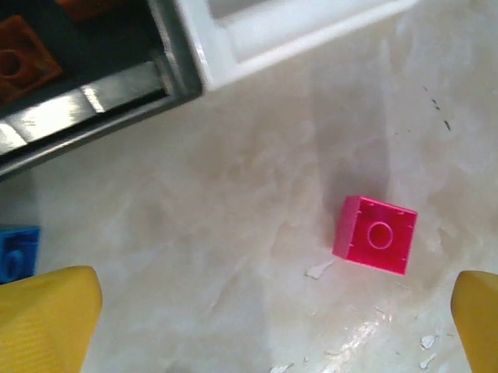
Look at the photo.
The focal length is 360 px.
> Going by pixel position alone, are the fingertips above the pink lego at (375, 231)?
no
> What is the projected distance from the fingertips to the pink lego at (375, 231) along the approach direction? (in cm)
7
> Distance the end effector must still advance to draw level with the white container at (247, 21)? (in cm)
9
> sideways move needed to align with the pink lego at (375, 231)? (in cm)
right: 5
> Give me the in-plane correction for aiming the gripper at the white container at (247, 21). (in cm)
left: 1, up: 6
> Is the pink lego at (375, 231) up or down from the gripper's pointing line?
down
